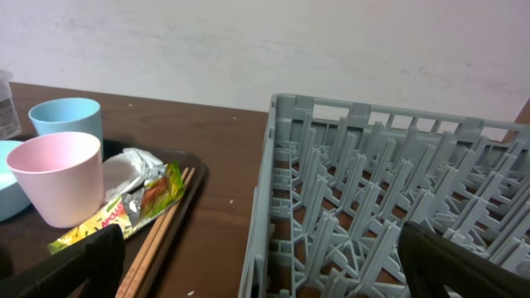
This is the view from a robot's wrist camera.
Q1. Looking at this frame, how far are the fingertips from the pinkish-white cup?
A1. Roughly 23.4 centimeters

